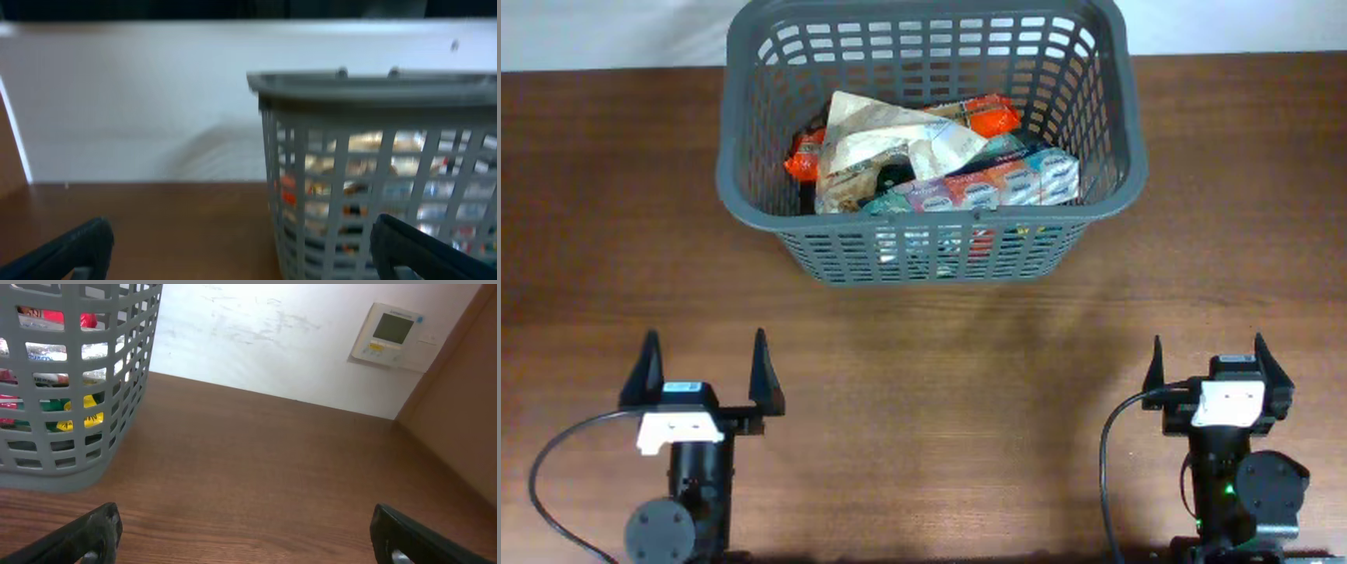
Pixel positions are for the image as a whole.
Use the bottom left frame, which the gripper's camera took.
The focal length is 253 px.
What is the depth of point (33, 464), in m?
0.238
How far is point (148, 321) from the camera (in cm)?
30.8
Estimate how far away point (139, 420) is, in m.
0.417
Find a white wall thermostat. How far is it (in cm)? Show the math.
Location: (388, 335)
Opposite edges: (391, 367), (405, 310)
Apparent size = √((405 − 391)² + (367 − 310)²) = 59 px
Real size ≈ 12.9 cm
Depth = focal length × real size ÷ apparent size = 253 × 12.9 ÷ 59 = 55.3 cm
